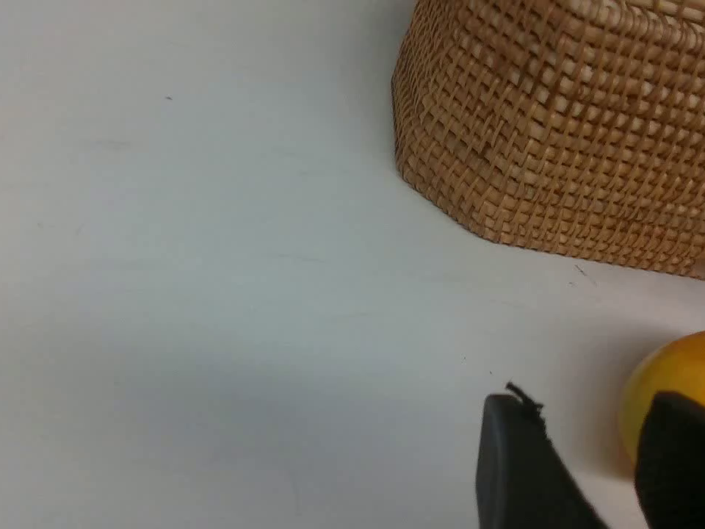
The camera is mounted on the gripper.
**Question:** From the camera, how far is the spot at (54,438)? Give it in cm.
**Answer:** Approximately 19.9 centimeters.

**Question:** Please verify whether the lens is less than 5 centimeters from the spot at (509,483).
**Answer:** Nope.

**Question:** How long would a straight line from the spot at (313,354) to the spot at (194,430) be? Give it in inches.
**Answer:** Approximately 2.2 inches.

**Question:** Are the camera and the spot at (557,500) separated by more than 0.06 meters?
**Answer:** Yep.

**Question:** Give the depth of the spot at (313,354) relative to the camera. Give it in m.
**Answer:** Approximately 0.249 meters.

